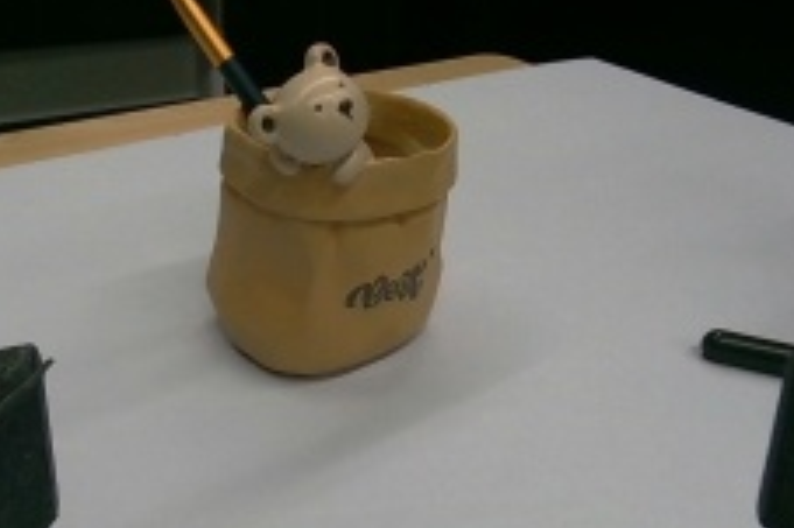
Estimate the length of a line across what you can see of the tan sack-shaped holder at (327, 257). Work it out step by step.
True size ≈ 7.5 cm
Edge pixels: (217, 219), (440, 245)
Size in the image = √((440 - 217)² + (245 - 219)²) = 225 px
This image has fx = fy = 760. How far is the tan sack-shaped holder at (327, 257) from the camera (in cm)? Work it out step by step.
Depth = focal length × true size / size in the image = 760 × 7.5 / 225 = 25.3 cm
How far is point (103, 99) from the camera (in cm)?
172.5
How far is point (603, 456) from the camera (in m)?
0.242
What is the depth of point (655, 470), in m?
0.238
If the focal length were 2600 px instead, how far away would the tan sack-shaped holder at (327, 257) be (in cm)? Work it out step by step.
Depth = focal length × true size / size in the image = 2600 × 7.5 / 225 = 86.7 cm
